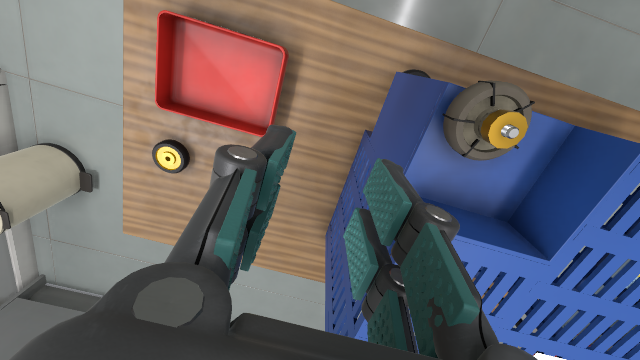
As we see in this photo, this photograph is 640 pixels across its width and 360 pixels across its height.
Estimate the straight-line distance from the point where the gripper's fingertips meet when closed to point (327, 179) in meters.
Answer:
0.362

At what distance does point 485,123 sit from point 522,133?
24mm

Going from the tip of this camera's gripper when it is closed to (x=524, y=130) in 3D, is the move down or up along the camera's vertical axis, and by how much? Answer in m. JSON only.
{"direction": "up", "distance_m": 0.044}

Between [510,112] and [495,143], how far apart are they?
0.83 inches

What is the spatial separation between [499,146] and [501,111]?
0.023 meters

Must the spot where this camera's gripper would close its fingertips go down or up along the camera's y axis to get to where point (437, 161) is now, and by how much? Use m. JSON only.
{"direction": "up", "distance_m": 0.027}

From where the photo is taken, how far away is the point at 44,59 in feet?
3.391

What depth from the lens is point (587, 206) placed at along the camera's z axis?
19.3 cm

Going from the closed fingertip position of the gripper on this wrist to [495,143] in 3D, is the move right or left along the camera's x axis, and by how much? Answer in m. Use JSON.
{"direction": "right", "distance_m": 0.118}

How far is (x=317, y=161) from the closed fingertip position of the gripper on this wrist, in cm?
35.0

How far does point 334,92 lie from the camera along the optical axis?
428 mm

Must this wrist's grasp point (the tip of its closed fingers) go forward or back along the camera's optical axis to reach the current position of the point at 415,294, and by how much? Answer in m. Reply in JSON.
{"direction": "back", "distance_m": 0.053}

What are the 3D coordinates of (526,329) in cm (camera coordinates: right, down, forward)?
(18.1, 13.1, 23.9)

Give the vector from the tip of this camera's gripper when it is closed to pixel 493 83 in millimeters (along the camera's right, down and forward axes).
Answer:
(117, -77, 56)

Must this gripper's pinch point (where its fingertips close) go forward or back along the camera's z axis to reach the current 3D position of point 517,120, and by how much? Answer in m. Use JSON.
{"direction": "forward", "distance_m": 0.049}

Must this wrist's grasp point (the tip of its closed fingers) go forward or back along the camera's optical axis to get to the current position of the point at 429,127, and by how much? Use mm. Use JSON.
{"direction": "forward", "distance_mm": 93}

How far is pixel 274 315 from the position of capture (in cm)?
157.6

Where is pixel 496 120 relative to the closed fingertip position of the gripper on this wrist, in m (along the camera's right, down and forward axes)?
(0.115, -0.050, 0.049)

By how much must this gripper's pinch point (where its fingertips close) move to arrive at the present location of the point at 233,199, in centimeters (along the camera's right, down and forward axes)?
(-2.1, -0.7, -6.5)

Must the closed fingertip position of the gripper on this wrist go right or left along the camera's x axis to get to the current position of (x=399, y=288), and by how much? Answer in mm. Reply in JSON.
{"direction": "right", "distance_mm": 28}
